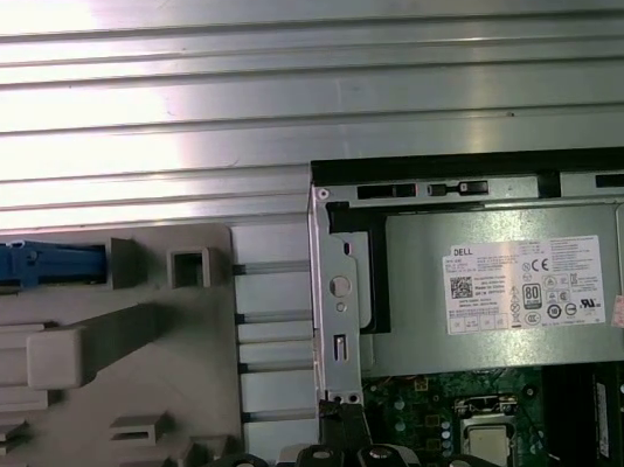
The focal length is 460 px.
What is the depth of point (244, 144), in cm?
37.9
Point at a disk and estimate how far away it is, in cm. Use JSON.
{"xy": [40, 263], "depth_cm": 25.3}
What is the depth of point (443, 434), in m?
0.349
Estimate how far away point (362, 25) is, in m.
0.385
